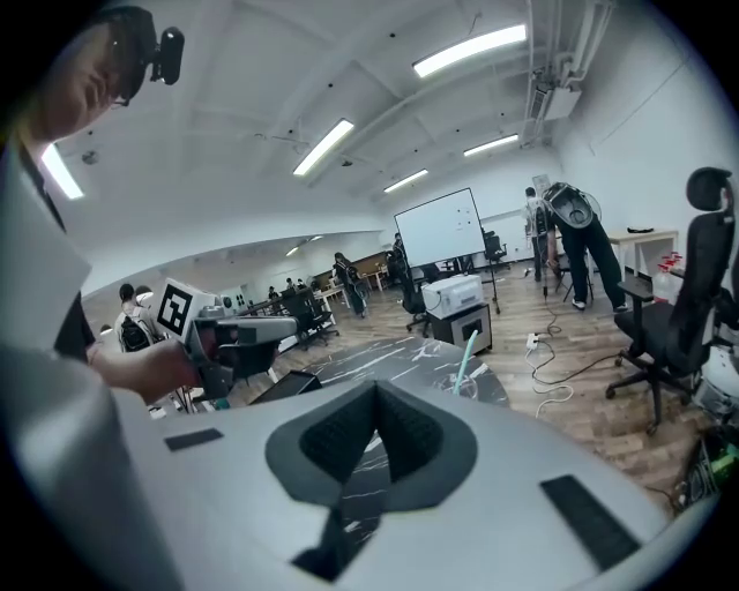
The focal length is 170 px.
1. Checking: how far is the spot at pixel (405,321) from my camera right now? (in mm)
Approximately 2862 mm
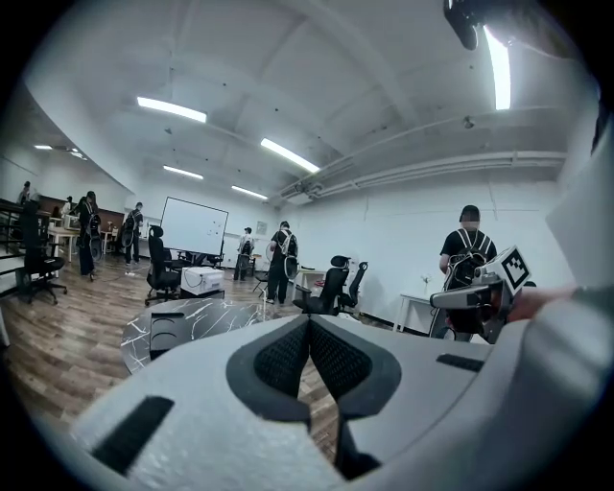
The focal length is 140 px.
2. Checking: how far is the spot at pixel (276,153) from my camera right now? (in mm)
Approximately 3272 mm
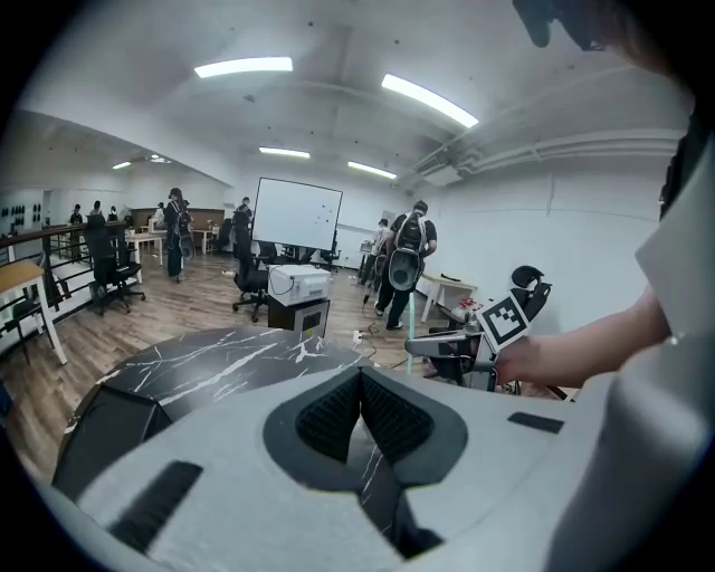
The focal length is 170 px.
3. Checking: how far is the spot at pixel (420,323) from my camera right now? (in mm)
Approximately 2604 mm
